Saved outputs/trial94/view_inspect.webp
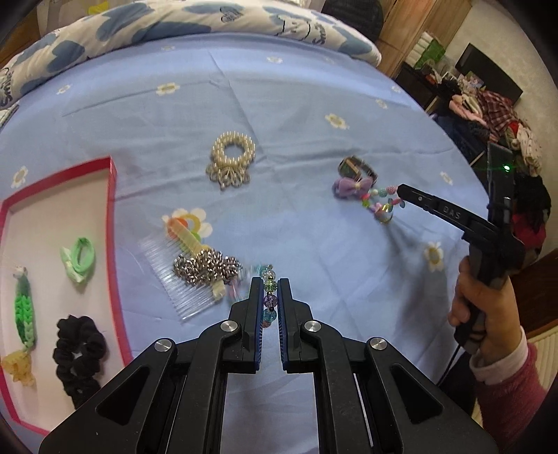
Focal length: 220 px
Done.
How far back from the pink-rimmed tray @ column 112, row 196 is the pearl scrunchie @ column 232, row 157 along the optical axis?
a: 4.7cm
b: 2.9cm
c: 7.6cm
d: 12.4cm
c: 7.6cm
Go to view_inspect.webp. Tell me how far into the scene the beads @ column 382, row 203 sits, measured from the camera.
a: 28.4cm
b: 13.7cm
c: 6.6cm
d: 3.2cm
a: 28.4cm
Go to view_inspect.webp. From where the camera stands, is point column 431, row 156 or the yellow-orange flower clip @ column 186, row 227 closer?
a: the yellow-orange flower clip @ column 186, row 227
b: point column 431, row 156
a: the yellow-orange flower clip @ column 186, row 227
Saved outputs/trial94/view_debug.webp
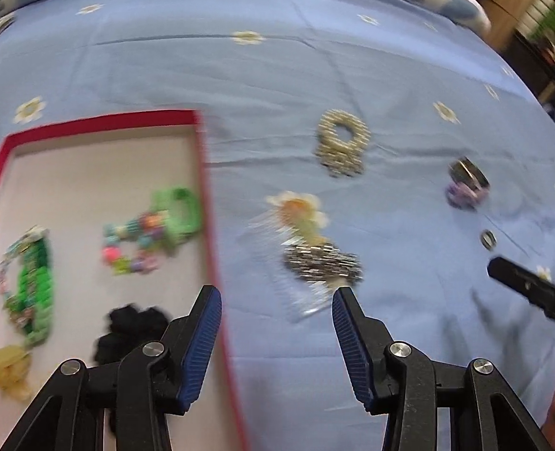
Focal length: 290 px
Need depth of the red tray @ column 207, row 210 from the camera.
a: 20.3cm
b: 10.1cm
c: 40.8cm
a: 20.3cm
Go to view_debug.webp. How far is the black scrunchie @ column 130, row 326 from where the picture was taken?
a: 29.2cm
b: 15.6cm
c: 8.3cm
b: 15.6cm
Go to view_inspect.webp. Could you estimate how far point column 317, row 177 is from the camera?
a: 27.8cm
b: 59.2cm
a: 27.8cm
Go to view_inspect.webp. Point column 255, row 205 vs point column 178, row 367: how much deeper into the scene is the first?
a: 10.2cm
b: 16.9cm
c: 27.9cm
b: 16.9cm
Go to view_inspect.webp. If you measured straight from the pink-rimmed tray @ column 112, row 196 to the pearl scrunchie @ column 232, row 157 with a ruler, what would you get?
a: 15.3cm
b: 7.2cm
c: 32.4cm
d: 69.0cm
a: 15.3cm
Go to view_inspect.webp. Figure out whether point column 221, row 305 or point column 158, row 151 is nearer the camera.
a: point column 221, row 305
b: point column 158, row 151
a: point column 221, row 305
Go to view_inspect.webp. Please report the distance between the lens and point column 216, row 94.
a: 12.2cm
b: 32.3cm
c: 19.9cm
b: 32.3cm
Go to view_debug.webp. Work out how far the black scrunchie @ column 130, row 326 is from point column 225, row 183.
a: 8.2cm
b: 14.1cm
b: 14.1cm
